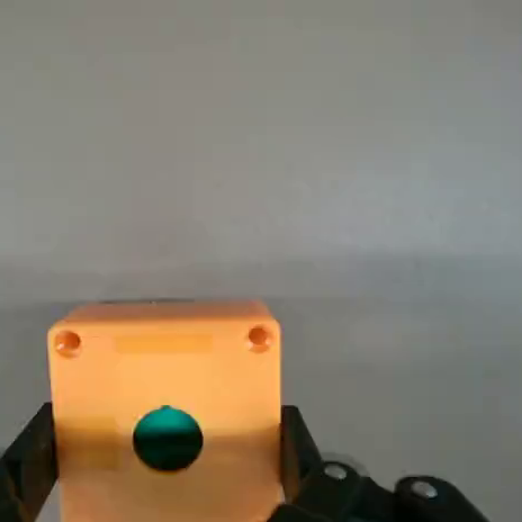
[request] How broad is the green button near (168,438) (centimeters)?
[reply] 2.2
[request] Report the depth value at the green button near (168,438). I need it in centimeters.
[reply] 13.7
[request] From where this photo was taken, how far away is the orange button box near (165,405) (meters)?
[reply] 0.134
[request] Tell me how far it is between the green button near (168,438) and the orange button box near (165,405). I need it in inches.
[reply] 0.5
